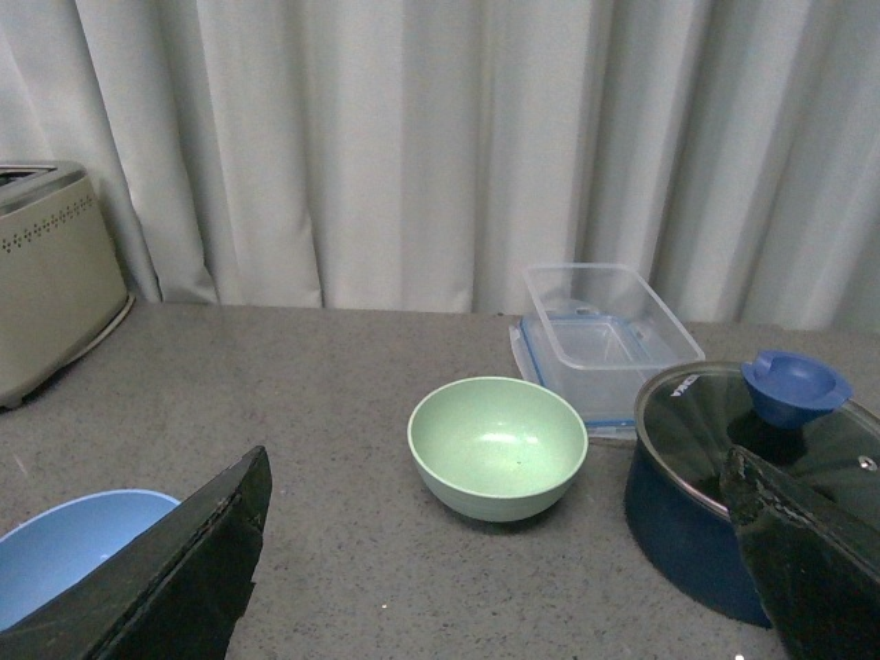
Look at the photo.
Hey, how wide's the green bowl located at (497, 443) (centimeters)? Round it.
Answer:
~13 cm.
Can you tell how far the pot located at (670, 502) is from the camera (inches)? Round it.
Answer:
~13 in.
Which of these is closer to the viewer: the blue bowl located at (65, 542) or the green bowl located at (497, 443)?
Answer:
The blue bowl.
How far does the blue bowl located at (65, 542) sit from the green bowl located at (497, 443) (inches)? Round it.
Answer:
~13 in.
